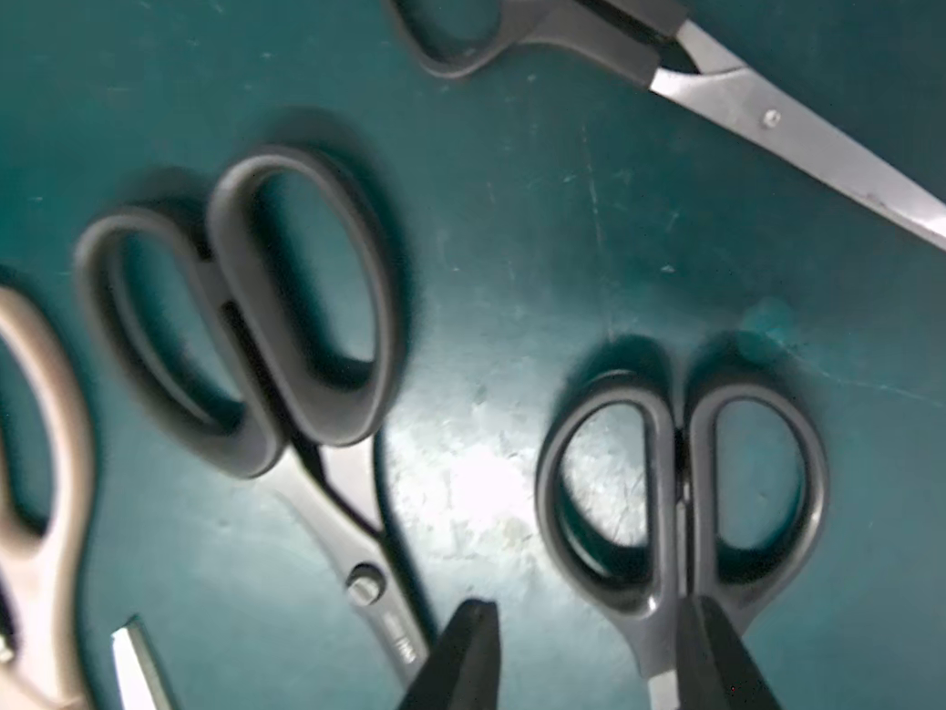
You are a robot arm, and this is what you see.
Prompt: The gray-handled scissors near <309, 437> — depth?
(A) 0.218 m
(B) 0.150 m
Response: (B) 0.150 m

